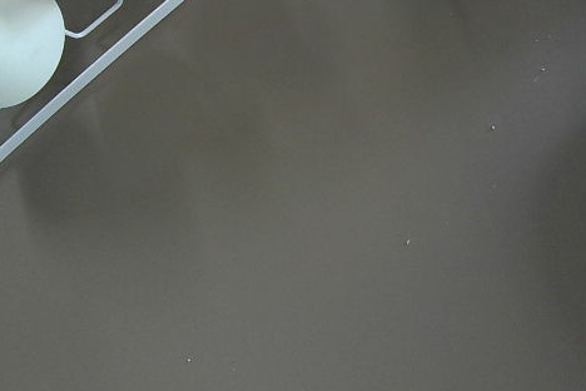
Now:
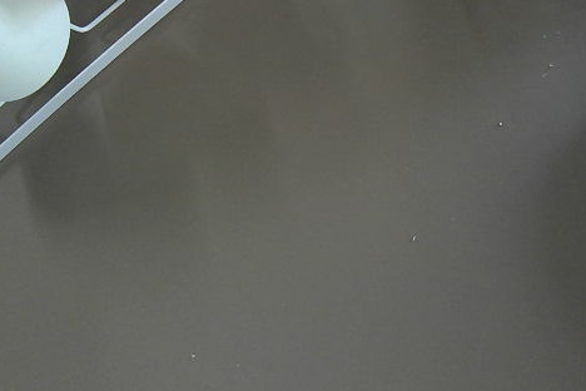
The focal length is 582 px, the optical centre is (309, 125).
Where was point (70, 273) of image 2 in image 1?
[66, 278]
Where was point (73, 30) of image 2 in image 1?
[68, 36]
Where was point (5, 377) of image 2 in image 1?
[2, 383]
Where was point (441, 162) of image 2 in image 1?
[434, 165]
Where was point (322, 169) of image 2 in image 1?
[316, 173]
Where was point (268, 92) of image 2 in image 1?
[263, 96]
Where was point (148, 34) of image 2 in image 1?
[143, 40]
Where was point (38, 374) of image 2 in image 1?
[34, 379]
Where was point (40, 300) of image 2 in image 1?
[36, 305]
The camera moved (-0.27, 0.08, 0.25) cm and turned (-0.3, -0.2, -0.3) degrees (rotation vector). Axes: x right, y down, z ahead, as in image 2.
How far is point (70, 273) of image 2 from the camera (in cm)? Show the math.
Same point in image 1: (66, 278)
Lens distortion: small
With the camera's turn undone = (66, 278) rotated by (0.3, 0.2, 0.3) degrees = (68, 273)
Disparity in x = 68 - 70 = -2 px, too small to triangulate
Depth ≈ 40.3 cm
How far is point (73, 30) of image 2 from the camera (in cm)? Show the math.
Same point in image 1: (68, 36)
Lens distortion: small
With the camera's turn undone = (68, 36) rotated by (0.3, 0.2, 0.3) degrees = (71, 32)
Disparity in x = 71 - 73 = -2 px, too small to triangulate
Depth ≈ 42.2 cm
